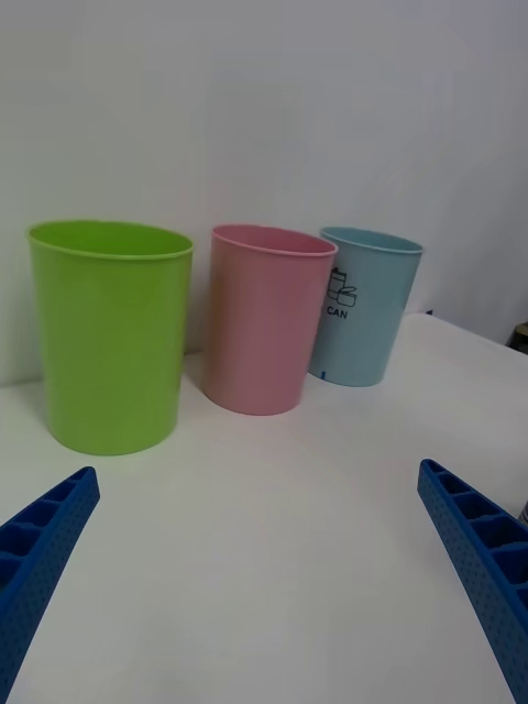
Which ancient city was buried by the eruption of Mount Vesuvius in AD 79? Pompeii was buried by the eruption of Mount Vesuvius.
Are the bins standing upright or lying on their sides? They are all standing upright.
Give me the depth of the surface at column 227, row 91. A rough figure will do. Approximately 21 in.
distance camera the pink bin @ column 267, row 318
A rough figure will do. Approximately 19 in.
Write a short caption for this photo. Three colorful bins on a white table
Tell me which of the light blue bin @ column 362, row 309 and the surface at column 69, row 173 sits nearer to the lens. The surface at column 69, row 173.
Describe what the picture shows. A green, a pink and a light blue bin stand in a row on a white surface against a pale wall, with blue gripper fingers at the lower edges.
